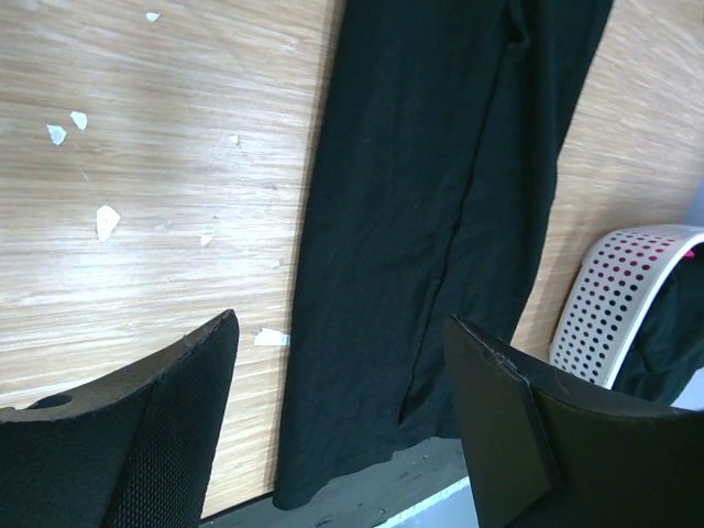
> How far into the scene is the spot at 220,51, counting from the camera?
Around 19 cm.
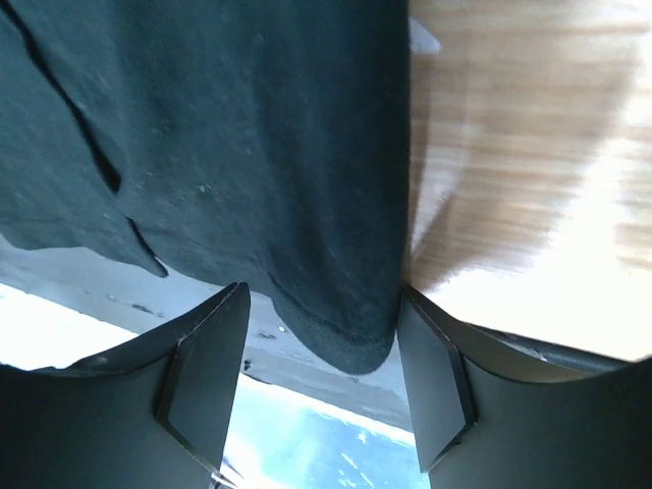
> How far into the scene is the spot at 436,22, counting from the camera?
Around 8 cm.
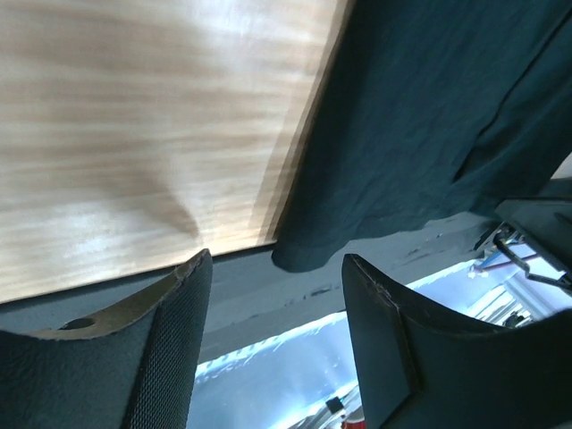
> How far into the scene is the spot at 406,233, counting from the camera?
Around 26 cm.
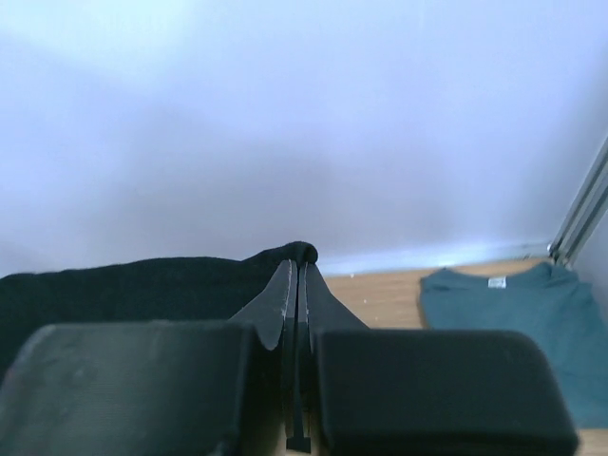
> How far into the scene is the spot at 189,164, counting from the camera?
Around 53 cm.
